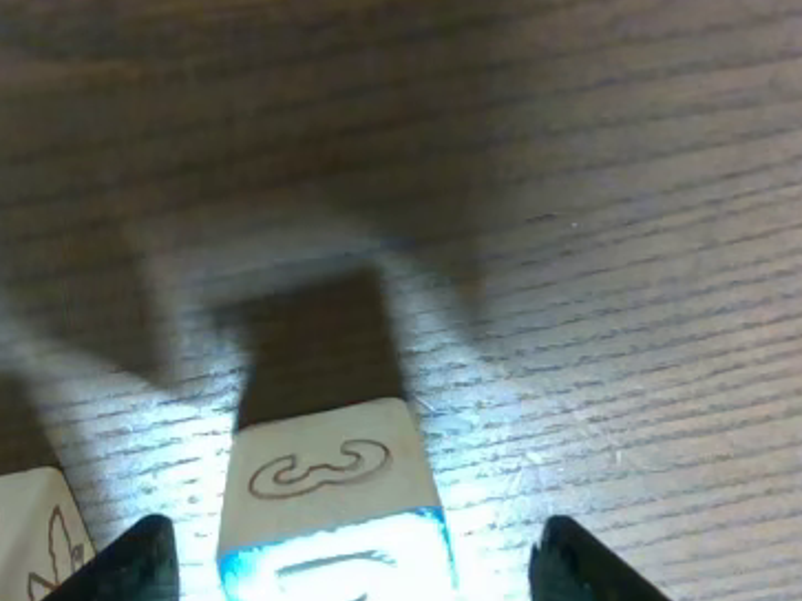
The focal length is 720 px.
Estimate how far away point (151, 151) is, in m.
0.102
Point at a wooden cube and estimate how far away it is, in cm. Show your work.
Position in the image: (332, 544)
Opposite edges: (223, 585), (448, 537)
Size in pixels = sqrt((448 - 223)**2 + (585 - 537)**2) = 230 px
Physical size ~ 2.9 cm
Distance from the camera = focal length * physical size / size in pixels = 720 * 2.9 / 230 = 9.1 cm
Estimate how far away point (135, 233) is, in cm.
10.6
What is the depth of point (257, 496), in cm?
10.0
